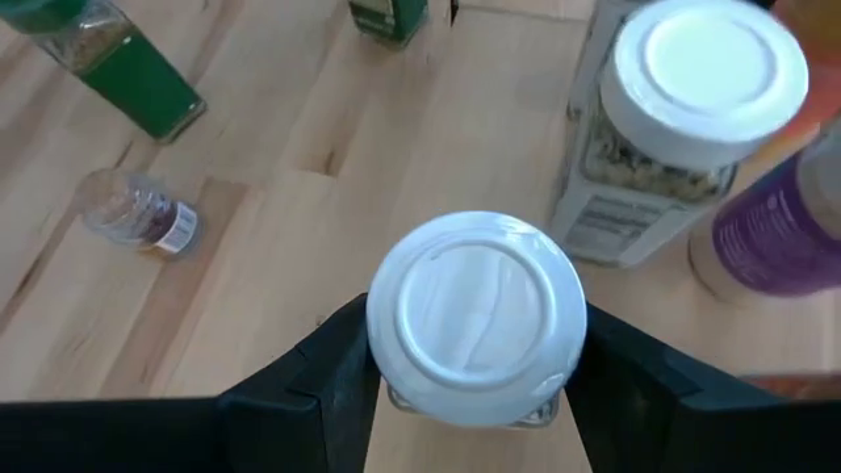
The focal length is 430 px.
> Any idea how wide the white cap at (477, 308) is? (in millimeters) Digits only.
43
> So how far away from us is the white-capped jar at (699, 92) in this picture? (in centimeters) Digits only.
10.0
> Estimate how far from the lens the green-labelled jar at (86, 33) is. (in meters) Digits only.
0.218
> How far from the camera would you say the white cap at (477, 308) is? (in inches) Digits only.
3.3
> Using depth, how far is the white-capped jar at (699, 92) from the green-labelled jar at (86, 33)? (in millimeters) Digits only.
277
